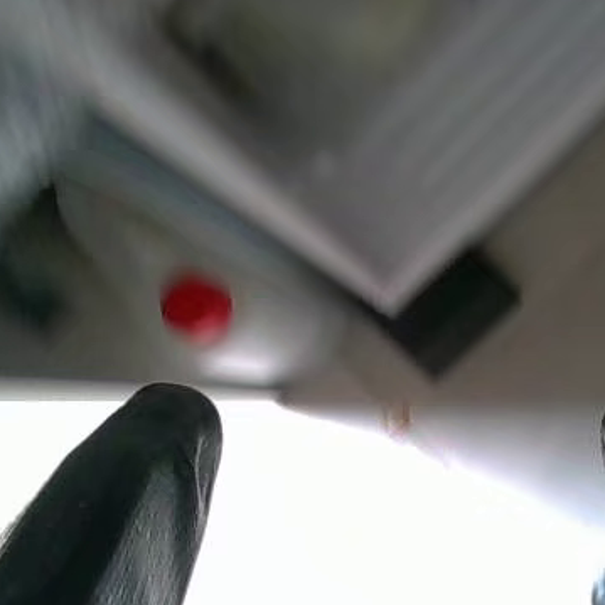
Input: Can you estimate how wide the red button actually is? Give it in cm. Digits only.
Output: 4.7
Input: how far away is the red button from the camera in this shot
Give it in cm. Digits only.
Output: 42.9
